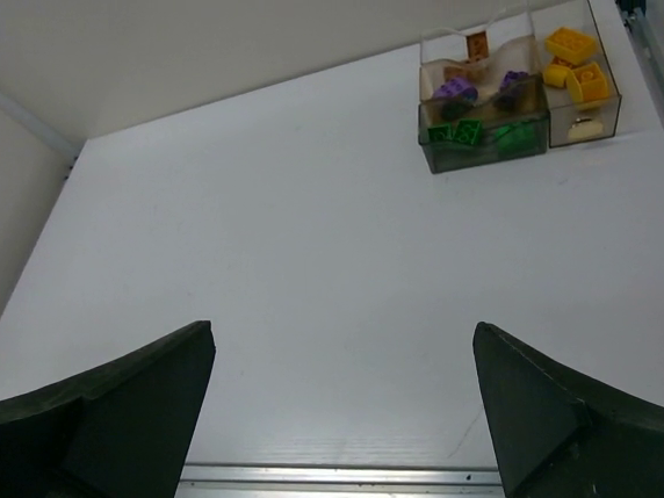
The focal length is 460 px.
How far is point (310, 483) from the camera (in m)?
0.494
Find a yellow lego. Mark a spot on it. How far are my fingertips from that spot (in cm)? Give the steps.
Where the fingertips would meet: pixel (341, 332), depth ≈ 14.9 cm
Yellow lego: pixel (572, 45), depth ≈ 60.8 cm
Forward = object depth - fingertip depth = 60.8 - 14.9 = 45.9 cm
Right of the fingertips ≈ 29.3 cm
Down from the fingertips ≈ -32.7 cm
Distance = √(forward² + right² + down²) = √(45.9² + 29.3² + (-32.7)²) = 63.5 cm
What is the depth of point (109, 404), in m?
0.089
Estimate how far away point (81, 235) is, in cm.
86.7
